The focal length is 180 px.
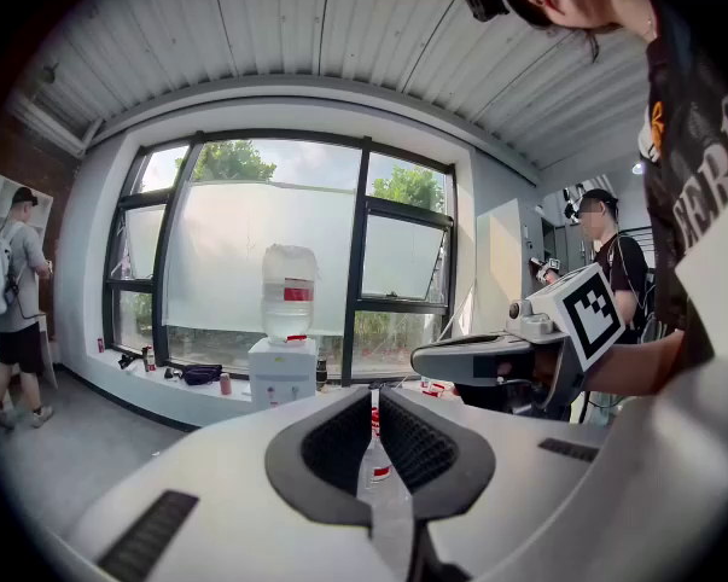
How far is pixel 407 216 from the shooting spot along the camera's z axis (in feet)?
5.055

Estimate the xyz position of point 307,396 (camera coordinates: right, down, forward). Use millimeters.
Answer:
(-275, 500, 778)

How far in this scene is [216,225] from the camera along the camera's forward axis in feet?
4.213

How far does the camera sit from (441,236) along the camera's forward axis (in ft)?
5.528

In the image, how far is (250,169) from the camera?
135.0 centimetres

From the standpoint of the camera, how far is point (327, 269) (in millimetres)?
1458

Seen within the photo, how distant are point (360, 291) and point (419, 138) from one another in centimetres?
154.6

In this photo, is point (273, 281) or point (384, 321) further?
point (384, 321)

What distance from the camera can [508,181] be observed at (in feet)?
4.985

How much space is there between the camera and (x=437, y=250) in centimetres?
167.5

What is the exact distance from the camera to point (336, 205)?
148.0 centimetres

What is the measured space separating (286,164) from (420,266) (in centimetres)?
153.8

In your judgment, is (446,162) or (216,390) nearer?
(216,390)

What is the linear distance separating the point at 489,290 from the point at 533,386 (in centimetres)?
135.7

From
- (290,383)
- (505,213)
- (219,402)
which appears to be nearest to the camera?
(290,383)

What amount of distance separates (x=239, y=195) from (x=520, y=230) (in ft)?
7.161

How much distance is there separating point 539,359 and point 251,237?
1.707 metres

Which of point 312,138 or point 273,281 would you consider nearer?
point 273,281

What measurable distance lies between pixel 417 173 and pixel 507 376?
79.86 inches

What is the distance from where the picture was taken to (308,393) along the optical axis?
780 millimetres

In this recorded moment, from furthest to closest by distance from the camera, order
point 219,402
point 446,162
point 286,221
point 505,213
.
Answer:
point 446,162 > point 286,221 > point 505,213 > point 219,402

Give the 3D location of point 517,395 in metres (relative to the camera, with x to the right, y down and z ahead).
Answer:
(0.149, 0.102, 0.129)

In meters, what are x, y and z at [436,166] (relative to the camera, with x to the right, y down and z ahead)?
(0.754, -1.346, 1.659)
